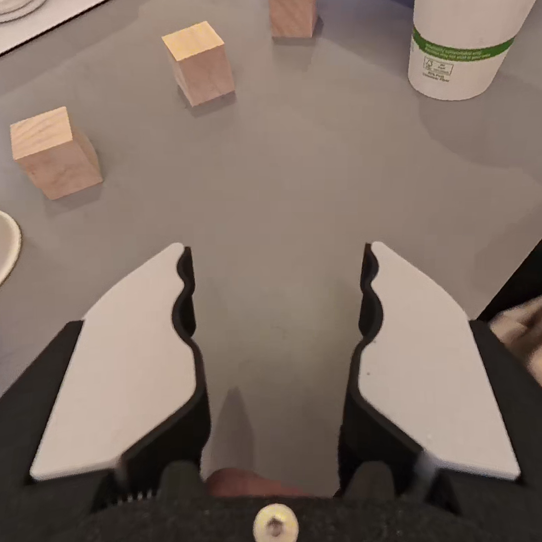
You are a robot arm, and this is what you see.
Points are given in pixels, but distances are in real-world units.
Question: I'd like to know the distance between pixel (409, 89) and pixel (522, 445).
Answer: 0.287 metres

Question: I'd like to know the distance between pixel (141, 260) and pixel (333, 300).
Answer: 0.122 metres

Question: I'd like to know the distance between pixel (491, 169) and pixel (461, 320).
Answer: 0.193 metres

